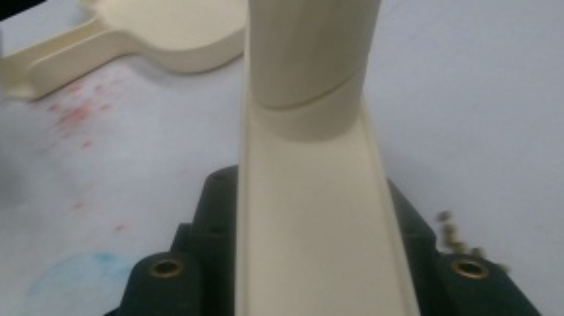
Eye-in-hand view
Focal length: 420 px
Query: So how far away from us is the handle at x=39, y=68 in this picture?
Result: 26.4 cm.
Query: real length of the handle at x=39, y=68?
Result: 8.7 cm.
